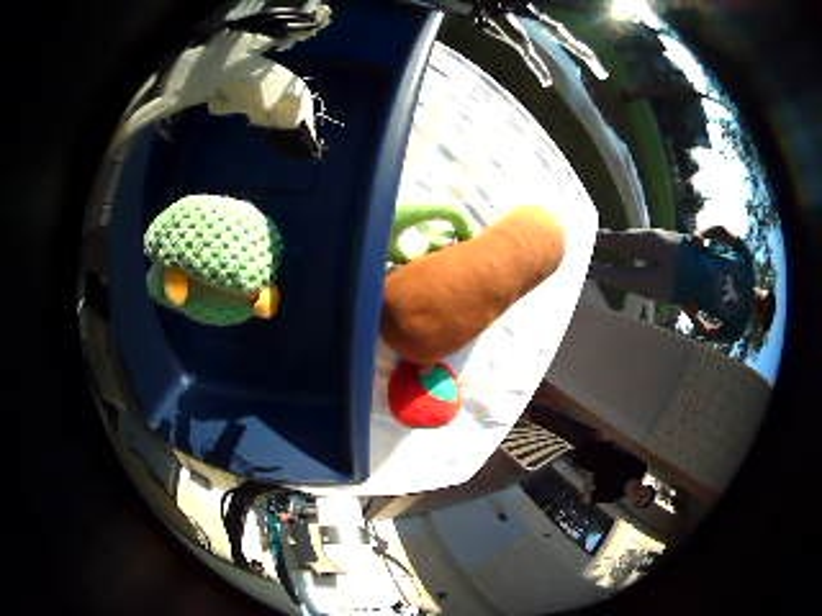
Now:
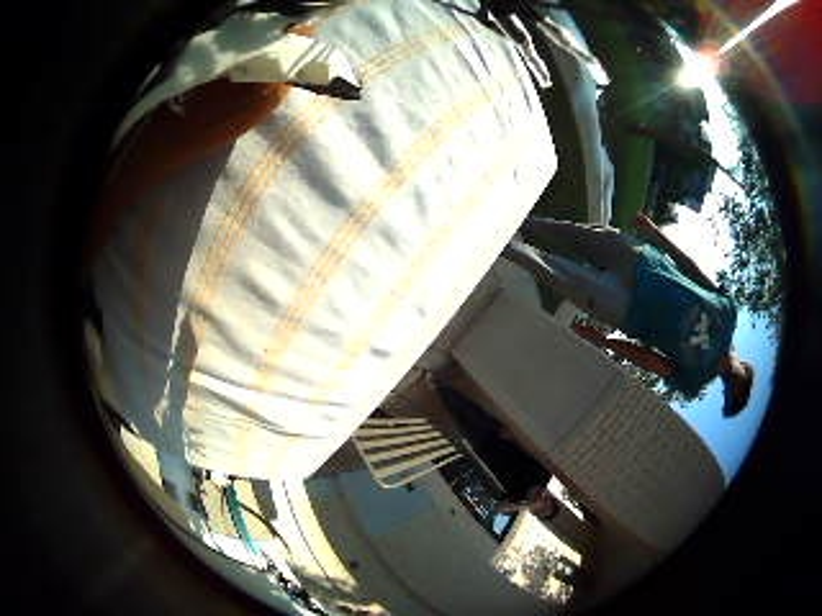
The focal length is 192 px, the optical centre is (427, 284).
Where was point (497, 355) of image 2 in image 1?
[582, 365]
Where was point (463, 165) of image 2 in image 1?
[567, 252]
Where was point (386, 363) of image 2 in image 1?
[545, 360]
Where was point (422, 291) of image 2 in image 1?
[559, 315]
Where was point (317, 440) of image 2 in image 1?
[500, 431]
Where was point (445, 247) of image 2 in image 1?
[566, 291]
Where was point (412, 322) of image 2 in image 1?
[556, 333]
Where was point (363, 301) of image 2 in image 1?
[542, 326]
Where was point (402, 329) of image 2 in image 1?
[552, 338]
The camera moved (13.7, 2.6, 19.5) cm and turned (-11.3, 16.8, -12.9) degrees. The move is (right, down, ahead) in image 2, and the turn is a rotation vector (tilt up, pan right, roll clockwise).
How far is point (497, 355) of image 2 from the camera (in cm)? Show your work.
Match in image 1: (582, 365)
Lens distortion: too large to triangulate
Depth by eye: about 144.4 cm
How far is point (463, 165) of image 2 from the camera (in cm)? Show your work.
Match in image 1: (567, 252)
Lens distortion: too large to triangulate
Depth by eye: about 13.9 cm
